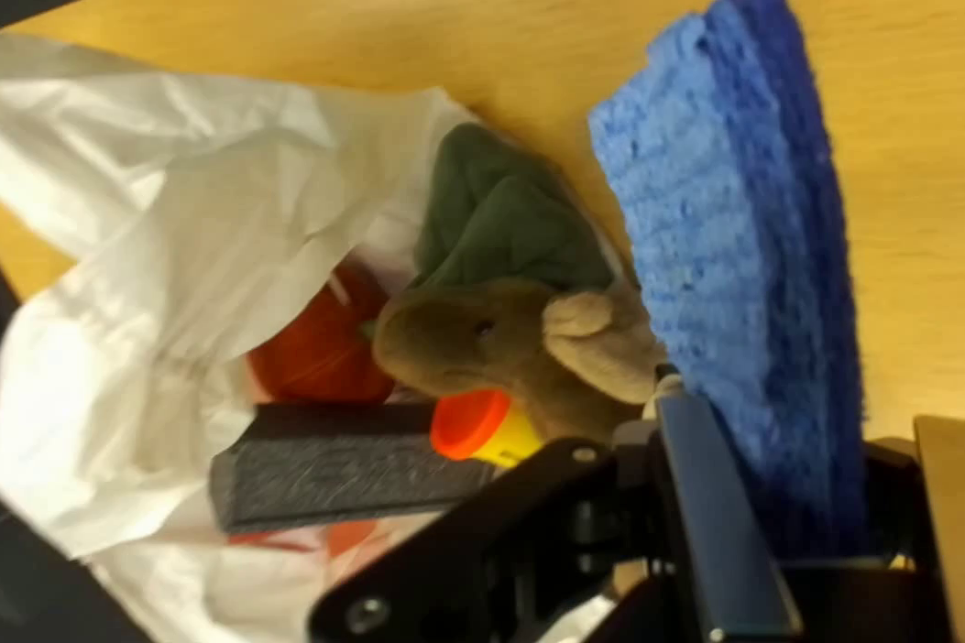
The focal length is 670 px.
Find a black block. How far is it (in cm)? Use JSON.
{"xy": [346, 470], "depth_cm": 29.5}
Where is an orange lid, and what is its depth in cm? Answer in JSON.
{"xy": [476, 428], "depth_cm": 27.7}
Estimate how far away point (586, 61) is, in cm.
25.9
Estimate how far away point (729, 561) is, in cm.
8.5
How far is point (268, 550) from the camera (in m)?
0.33
